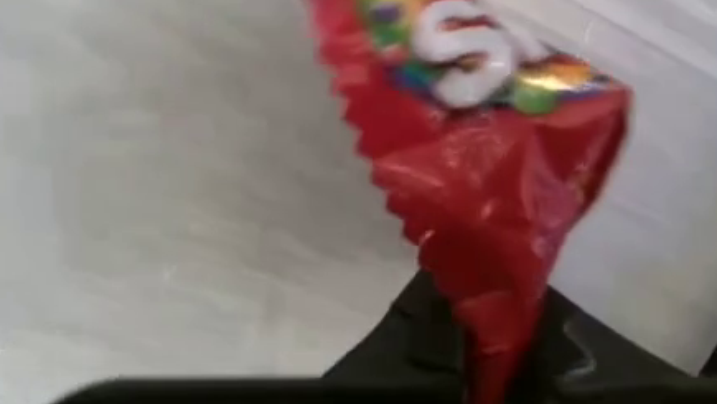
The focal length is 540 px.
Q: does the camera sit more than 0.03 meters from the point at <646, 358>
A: yes
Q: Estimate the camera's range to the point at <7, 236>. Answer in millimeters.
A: 106 millimeters
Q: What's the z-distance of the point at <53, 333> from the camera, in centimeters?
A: 11.4 centimeters
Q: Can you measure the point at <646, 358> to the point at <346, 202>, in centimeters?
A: 6.5 centimeters
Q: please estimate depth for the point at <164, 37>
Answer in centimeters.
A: 9.7 centimeters
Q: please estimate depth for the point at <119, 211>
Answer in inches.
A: 4.2 inches
